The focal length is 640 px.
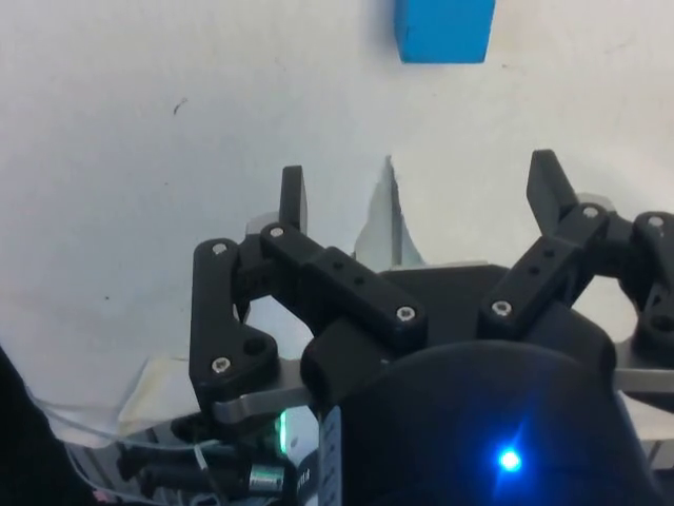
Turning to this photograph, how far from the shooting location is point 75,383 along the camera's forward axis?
2.179ft

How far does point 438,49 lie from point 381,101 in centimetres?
8.4

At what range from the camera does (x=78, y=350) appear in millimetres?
629

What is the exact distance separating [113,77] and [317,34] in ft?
0.463

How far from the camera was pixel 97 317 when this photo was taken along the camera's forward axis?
0.598 metres

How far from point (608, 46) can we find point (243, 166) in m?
0.266

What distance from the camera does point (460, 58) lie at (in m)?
0.377

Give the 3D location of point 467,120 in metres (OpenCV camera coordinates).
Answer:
(0.092, -0.104, 0.464)

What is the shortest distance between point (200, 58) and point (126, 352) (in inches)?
12.83

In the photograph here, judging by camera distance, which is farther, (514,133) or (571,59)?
(514,133)

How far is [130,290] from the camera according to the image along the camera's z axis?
574mm

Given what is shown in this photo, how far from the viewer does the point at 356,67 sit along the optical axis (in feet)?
1.423

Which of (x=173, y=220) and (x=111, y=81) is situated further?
(x=173, y=220)

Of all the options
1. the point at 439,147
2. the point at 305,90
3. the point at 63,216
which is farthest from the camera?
the point at 63,216

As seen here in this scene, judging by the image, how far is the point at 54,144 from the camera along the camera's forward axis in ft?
1.542

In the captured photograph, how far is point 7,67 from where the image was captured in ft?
1.406

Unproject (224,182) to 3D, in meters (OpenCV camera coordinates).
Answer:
(-0.089, -0.063, 0.497)
